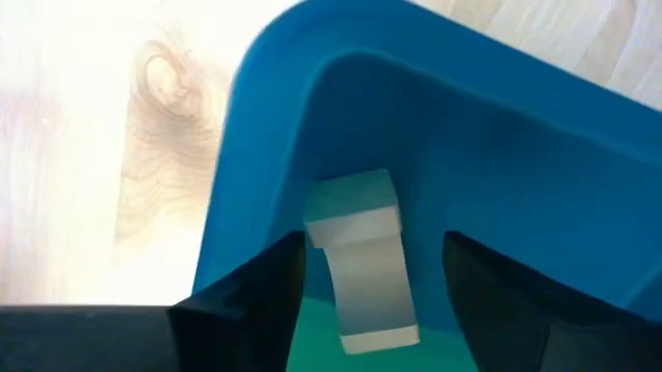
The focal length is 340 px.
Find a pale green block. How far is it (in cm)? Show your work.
Location: (356, 257)
Edges: (345, 175), (373, 350)
Apparent size = sqrt((373 - 345)^2 + (350 - 175)^2) = 177 px
Real size: about 6.6 cm
Depth = focal length * real size / apparent size = 340 * 6.6 / 177 = 12.7 cm
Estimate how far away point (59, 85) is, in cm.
11.6
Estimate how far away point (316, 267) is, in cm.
14.8
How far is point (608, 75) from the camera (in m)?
0.114
